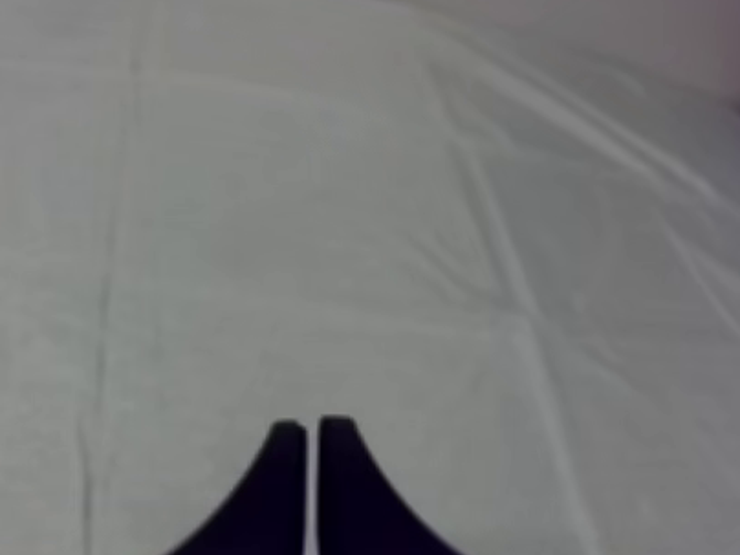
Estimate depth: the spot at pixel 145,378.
about 29.2 cm

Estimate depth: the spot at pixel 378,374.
about 33.0 cm

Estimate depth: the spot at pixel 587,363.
about 37.3 cm

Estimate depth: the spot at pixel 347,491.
about 8.5 cm

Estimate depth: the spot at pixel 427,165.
about 45.6 cm

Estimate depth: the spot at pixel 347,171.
about 42.7 cm

